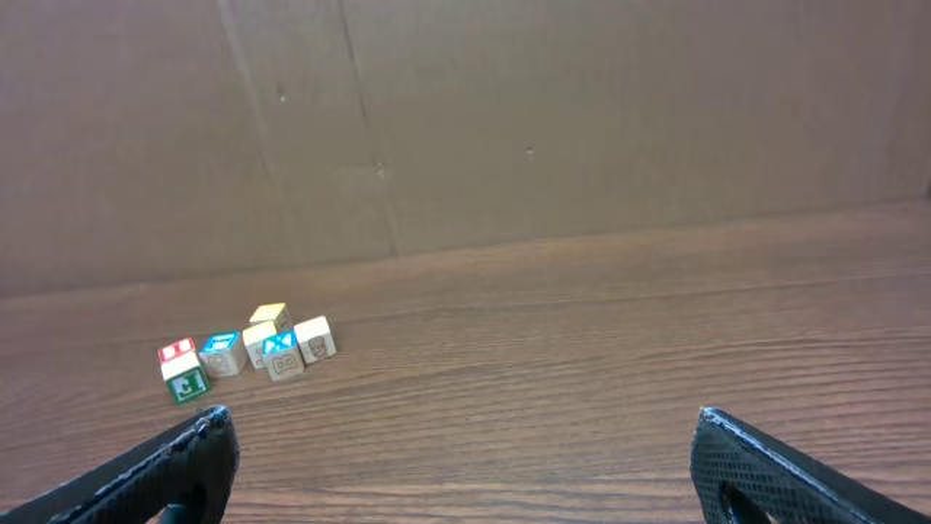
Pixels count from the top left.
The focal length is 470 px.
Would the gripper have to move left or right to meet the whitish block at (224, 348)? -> Left
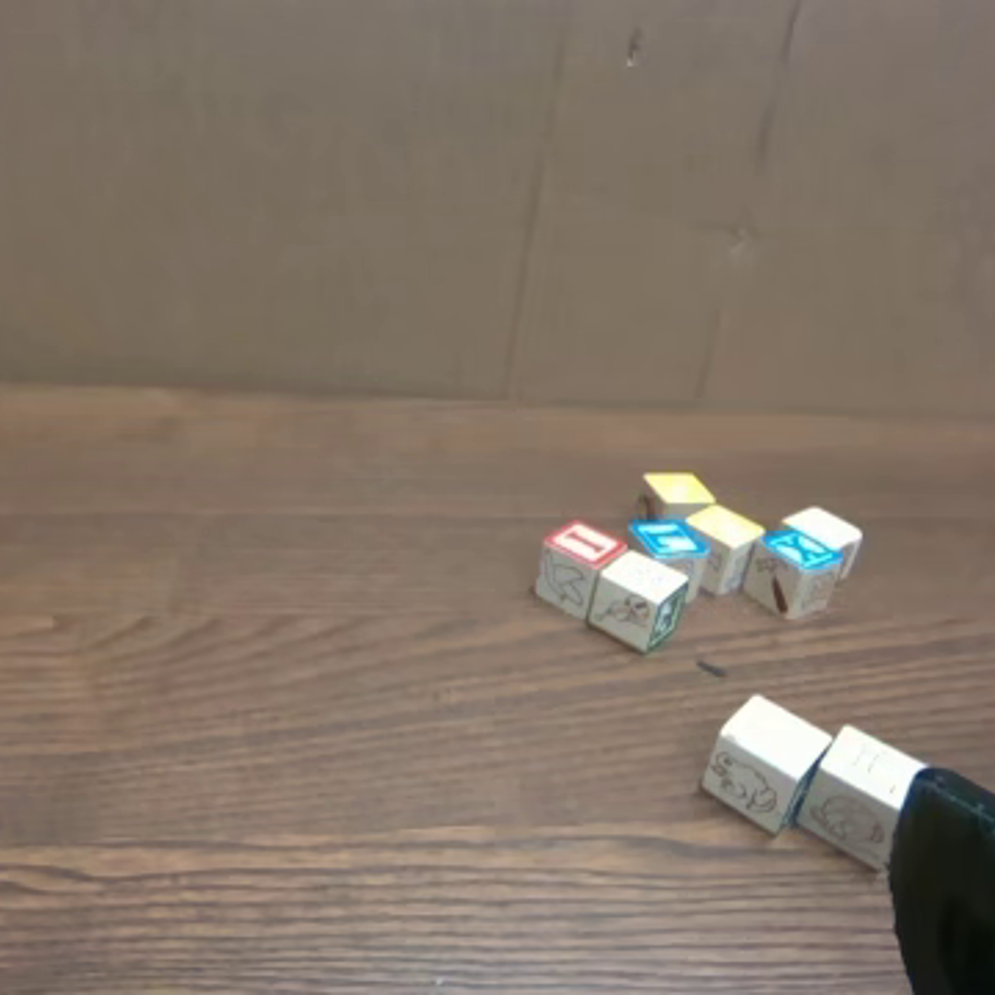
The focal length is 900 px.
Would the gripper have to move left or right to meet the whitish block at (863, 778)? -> Right
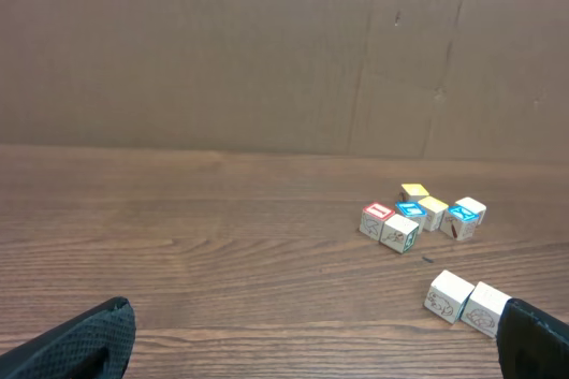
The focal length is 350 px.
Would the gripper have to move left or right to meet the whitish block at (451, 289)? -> Right
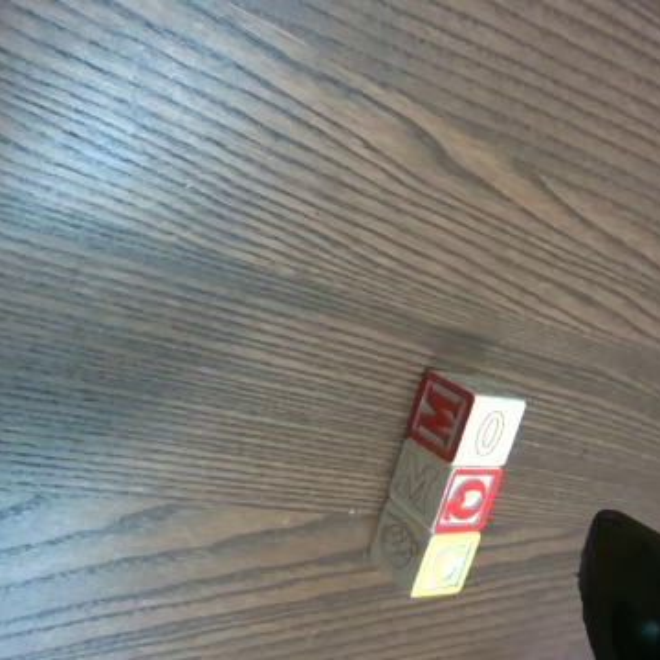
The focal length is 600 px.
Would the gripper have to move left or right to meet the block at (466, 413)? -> Right
